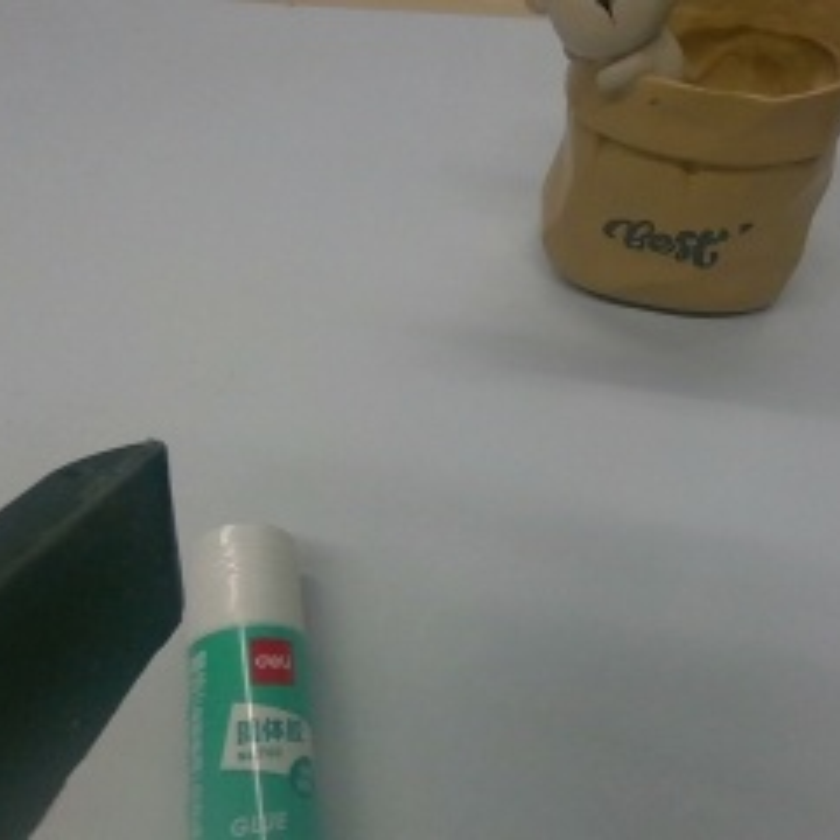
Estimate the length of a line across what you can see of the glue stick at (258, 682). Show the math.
Actual size ≈ 2.4 cm
Endpoints: (188, 685), (311, 681)
Apparent size = √((311 - 188)² + (685 - 681)²) = 123 px
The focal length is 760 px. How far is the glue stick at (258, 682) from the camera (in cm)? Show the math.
Distance from the camera = focal length × actual size / apparent size = 760 × 2.4 / 123 = 14.8 cm
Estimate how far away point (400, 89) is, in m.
0.330
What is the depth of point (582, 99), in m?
0.197
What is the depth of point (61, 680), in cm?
6.7
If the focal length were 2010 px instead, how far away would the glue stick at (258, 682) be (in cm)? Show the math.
Distance from the camera = focal length × actual size / apparent size = 2010 × 2.4 / 123 = 39.2 cm
